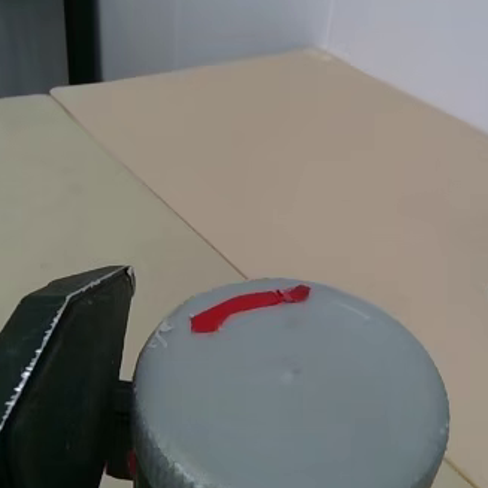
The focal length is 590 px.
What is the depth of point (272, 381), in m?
0.077
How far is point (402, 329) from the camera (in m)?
0.092
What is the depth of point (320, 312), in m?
0.089
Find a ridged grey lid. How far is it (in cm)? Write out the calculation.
Pixel: (297, 418)
Edge pixels: (135, 370), (442, 453)
Size in the image = √((442 - 135)² + (453 - 370)²) = 318 px
Actual size ≈ 4.3 cm
Depth = focal length × actual size / size in the image = 590 × 4.3 / 318 = 8.0 cm
